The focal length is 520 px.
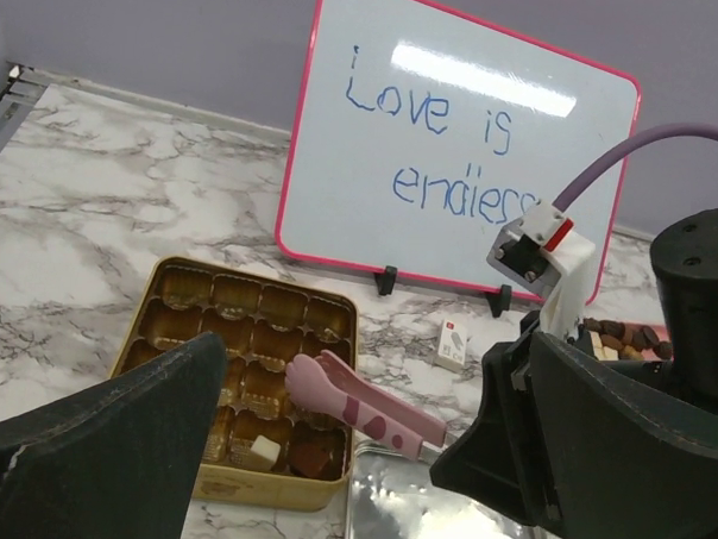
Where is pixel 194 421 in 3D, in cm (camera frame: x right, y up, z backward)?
(-4.0, -3.7, -12.9)

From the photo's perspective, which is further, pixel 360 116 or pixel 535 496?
pixel 360 116

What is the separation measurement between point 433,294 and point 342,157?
0.193 metres

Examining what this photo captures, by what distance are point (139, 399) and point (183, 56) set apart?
660mm

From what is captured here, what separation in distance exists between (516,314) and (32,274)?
0.516 m

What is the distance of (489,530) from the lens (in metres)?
0.436

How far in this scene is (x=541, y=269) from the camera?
24.9 centimetres

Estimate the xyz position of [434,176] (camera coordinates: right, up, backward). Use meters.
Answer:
(0.087, 0.105, -0.580)

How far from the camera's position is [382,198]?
22.37 inches

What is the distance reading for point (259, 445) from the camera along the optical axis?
382 mm

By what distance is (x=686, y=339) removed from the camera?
0.194 meters

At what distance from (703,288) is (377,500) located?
329mm

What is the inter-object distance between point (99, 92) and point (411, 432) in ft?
1.933

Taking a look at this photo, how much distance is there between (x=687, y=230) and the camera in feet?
0.676

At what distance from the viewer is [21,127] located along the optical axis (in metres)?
0.582

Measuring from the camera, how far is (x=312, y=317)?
49.4 cm

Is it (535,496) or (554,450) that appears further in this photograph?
(535,496)

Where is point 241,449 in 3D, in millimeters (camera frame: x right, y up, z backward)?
(-87, -136, -394)

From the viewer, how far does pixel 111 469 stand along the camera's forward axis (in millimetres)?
93

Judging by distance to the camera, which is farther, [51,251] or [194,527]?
[51,251]

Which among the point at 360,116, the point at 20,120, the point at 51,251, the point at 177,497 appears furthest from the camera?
the point at 20,120

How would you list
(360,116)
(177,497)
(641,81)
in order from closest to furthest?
(177,497) < (360,116) < (641,81)

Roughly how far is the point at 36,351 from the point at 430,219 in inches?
15.46
